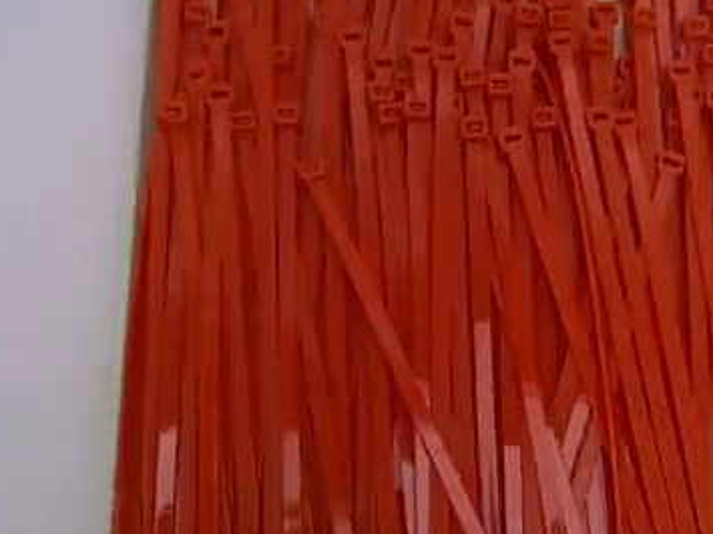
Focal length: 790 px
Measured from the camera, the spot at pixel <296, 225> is 26.8 cm away.
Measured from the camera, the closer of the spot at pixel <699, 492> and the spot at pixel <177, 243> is the spot at pixel <699, 492>.
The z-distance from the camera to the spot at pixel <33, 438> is 25.3 cm.
